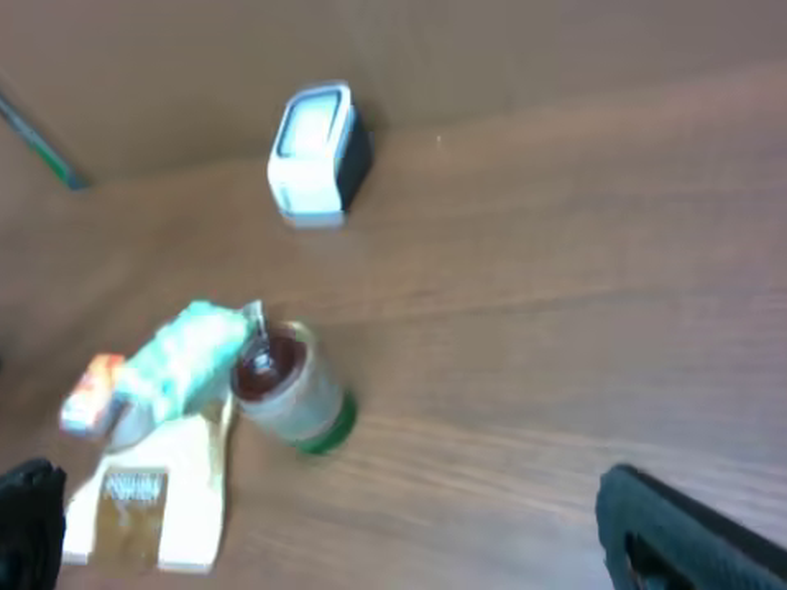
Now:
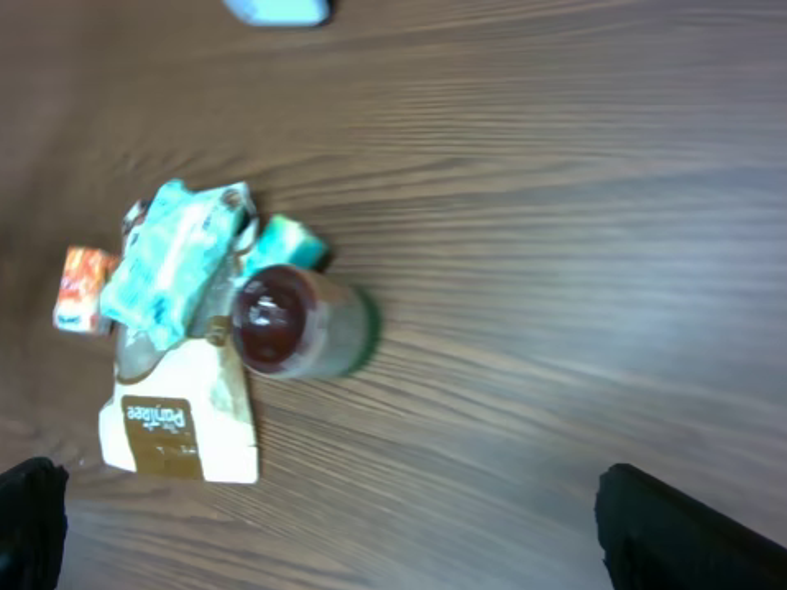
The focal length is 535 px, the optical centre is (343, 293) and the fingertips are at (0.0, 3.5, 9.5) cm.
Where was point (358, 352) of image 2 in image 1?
[335, 423]
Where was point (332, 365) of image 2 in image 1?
[311, 416]
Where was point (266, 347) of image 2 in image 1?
[257, 382]
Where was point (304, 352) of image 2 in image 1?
[288, 383]
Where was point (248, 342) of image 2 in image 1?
[242, 380]
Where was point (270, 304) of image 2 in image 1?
[264, 358]
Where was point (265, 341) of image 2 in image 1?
[257, 377]
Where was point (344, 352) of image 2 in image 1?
[323, 407]
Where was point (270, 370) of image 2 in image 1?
[255, 399]
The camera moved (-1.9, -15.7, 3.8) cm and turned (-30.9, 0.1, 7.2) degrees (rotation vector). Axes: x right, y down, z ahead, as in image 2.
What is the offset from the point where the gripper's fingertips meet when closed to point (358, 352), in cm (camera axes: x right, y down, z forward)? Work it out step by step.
Match in image 1: (335, 423)
Lens distortion: small
Corrected for the turn = (335, 423) rotated by (30.9, -0.1, -7.2) degrees = (332, 128)
Parallax in y = 128 - 352 = -224 px
Pixels from centre = 128 - 293 = -165 px
Depth = (focal length · move down - pixels from centre · move ahead) / parallax = (535 · (-15.7) - (-165) · 3.8) / (-224) = (-8399.5 - (-627)) / (-224) = -7772.5 / (-224) = 34.7 cm
Right of the camera = (x - centre x) · depth / focal length = (358 - 343) · 34.7 / 535 = 1.0 cm
Down from the camera = (y - centre y) · depth / focal length = (352 - 293) · 34.7 / 535 = 3.8 cm
Offset = (right, down, depth) - fingertips = (1.0, 3.8, 34.7) - (0.0, 3.5, 9.5) = (1.0, 0.3, 25.2) cm
Between the fingers? no
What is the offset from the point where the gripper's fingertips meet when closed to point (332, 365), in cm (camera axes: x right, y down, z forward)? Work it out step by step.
Match in image 1: (311, 416)
Lens distortion: small
Corrected for the turn = (311, 416) rotated by (30.9, -0.1, -7.2) degrees = (307, 124)
Parallax in y = 124 - 365 = -241 px
Pixels from centre = 124 - 293 = -169 px
Depth = (focal length · move down - pixels from centre · move ahead) / parallax = (535 · (-15.7) - (-169) · 3.8) / (-241) = (-8399.5 - (-642.2)) / (-241) = -7757.3 / (-241) = 32.2 cm
Right of the camera = (x - centre x) · depth / focal length = (332 - 343) · 32.2 / 535 = -0.7 cm
Down from the camera = (y - centre y) · depth / focal length = (365 - 293) · 32.2 / 535 = 4.3 cm
Offset = (right, down, depth) - fingertips = (-0.7, 4.3, 32.2) - (0.0, 3.5, 9.5) = (-0.7, 0.8, 22.7) cm
Between the fingers? no
